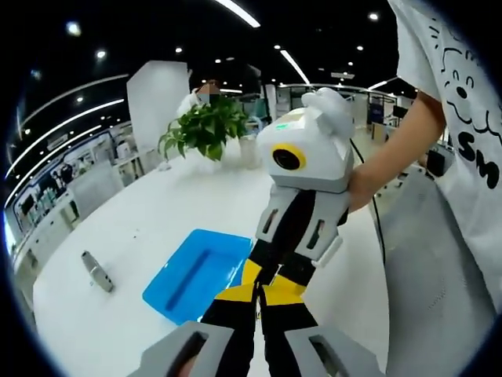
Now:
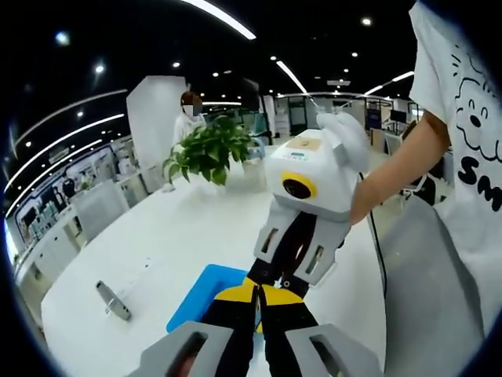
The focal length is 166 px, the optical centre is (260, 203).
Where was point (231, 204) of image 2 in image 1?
[226, 179]
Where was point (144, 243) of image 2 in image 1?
[135, 216]
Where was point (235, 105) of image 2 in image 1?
[236, 93]
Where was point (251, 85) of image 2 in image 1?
[253, 71]
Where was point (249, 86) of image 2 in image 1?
[251, 72]
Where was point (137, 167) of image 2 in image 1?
[135, 151]
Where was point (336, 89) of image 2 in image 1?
[339, 82]
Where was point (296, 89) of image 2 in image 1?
[299, 79]
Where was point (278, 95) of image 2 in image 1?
[281, 85]
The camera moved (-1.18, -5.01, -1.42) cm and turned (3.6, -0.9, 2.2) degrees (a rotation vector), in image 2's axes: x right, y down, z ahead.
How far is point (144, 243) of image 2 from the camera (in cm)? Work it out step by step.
Same point in image 1: (135, 216)
Lens distortion: too large to triangulate
Depth by eye: about 47.4 cm
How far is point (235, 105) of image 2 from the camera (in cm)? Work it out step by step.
Same point in image 1: (236, 93)
Lens distortion: too large to triangulate
Depth by eye: about 470.0 cm
